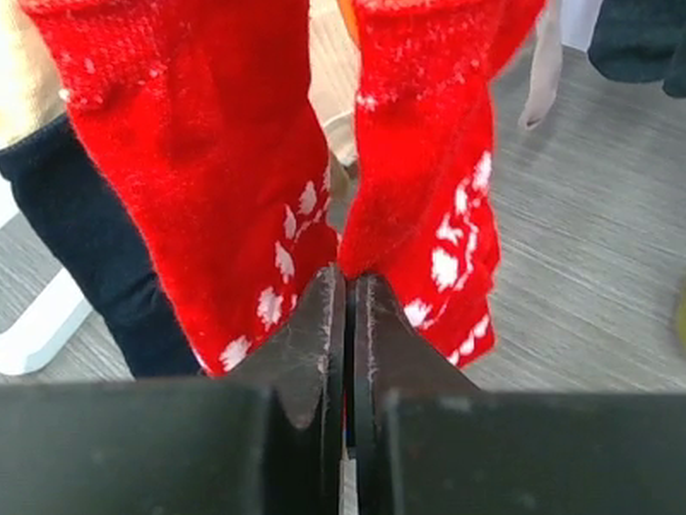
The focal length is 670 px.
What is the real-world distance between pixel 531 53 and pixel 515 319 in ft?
0.861

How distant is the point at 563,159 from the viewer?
0.502 meters

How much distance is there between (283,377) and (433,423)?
0.167 feet

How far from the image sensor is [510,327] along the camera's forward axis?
1.420 feet

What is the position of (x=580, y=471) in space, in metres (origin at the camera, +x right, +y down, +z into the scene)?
(0.011, 0.010, 0.032)

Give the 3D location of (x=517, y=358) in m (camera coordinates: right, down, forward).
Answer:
(0.109, 0.063, 0.420)

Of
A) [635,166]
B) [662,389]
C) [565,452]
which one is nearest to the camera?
[565,452]

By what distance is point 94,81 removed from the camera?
0.109m

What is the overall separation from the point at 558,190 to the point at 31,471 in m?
0.491

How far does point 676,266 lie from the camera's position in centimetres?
44.0

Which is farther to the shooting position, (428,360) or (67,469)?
(428,360)

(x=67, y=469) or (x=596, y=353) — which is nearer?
(x=67, y=469)

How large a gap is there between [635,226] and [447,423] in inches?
18.45

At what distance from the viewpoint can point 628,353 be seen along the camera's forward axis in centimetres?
41.2

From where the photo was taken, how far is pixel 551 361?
1.363ft

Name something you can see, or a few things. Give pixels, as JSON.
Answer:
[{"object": "red socks", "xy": [202, 144]}]

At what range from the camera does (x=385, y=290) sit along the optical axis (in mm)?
126

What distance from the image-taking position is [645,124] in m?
0.512
